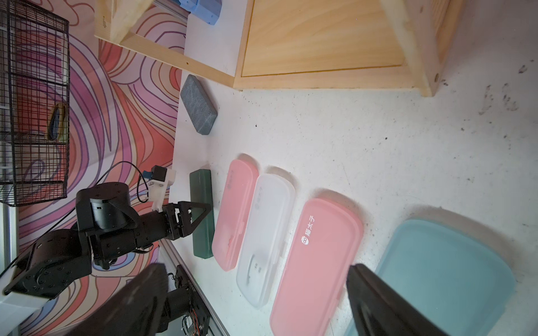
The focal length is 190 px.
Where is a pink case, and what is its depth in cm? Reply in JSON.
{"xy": [243, 174], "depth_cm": 36.7}
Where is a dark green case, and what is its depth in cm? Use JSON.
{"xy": [200, 176], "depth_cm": 46.4}
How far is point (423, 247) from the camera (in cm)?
16.9
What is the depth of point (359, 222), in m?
0.217
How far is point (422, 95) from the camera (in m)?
0.180
